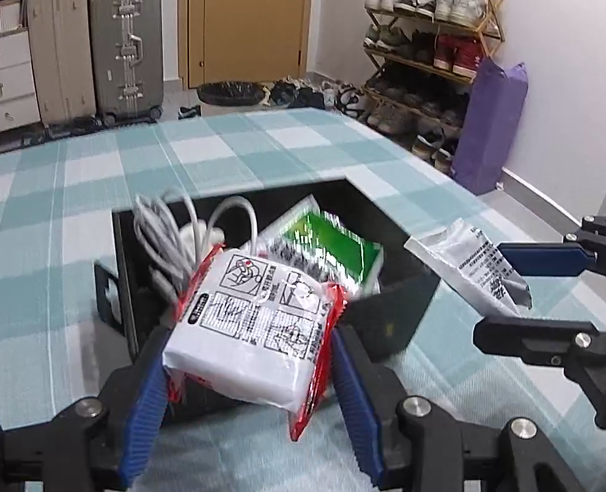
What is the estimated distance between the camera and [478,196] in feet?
4.784

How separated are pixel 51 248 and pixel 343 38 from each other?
93.46 inches

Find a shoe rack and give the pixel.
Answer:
[434, 33]

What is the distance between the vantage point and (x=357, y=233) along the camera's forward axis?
28.2cm

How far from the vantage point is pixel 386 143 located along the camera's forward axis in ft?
1.850

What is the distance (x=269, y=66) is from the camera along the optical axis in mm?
2415

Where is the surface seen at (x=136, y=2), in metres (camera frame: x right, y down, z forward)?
(-0.726, -1.122, 1.327)

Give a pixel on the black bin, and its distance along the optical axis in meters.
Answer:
[397,305], 0.211 meters

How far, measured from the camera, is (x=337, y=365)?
0.370 feet

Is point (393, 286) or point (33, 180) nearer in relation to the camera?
point (393, 286)

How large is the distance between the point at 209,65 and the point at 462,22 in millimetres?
1632

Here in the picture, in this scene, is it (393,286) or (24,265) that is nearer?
(393,286)

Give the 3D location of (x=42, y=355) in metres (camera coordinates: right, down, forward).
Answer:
(-0.169, 0.075, 0.197)

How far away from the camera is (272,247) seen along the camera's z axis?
23.2 cm

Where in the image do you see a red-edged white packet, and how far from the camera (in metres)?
(254, 330), 0.113 metres

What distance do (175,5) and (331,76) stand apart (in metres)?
1.148

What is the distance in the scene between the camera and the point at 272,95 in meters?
1.934

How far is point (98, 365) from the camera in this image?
0.203m

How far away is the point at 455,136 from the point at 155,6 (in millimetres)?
1473

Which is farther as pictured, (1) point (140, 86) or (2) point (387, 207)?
(1) point (140, 86)
